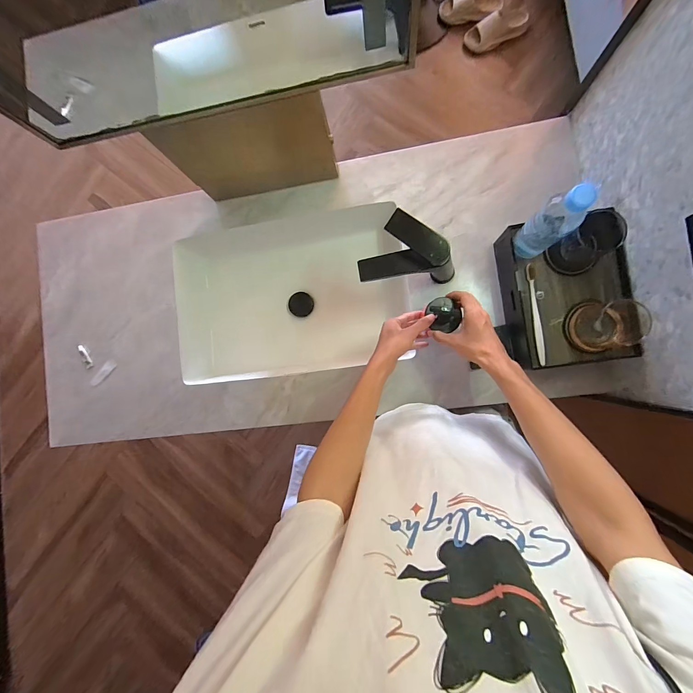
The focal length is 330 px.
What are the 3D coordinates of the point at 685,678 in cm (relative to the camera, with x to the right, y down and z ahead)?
(23.1, 22.6, 22.6)

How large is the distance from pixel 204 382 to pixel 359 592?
2.138 ft

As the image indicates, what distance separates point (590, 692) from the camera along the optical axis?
203mm

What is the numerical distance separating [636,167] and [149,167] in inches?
70.06

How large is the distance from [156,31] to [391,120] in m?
1.10

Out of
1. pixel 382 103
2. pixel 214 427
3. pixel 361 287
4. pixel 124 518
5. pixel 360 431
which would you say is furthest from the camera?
pixel 124 518

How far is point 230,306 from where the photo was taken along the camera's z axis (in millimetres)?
852

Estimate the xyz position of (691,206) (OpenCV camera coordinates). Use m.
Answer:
(0.470, -0.191, 0.452)

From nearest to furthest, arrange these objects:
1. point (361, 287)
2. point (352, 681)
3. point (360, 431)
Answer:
1. point (352, 681)
2. point (360, 431)
3. point (361, 287)

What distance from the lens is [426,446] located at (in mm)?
500

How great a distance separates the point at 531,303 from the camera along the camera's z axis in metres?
0.60

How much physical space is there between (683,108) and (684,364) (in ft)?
1.17

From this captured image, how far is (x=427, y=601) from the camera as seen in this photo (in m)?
0.26

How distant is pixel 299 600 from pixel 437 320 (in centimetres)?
48.6

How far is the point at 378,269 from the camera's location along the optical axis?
1.956 ft

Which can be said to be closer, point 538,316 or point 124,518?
point 538,316

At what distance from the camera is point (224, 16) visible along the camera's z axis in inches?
31.88

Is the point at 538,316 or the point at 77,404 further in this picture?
the point at 77,404

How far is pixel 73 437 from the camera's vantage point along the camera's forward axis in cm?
80.9

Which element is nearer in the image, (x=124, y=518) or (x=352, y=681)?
(x=352, y=681)

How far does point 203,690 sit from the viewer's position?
0.697 feet

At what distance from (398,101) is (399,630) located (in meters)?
1.92

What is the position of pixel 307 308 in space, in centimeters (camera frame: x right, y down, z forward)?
(-10.4, -10.1, 88.7)
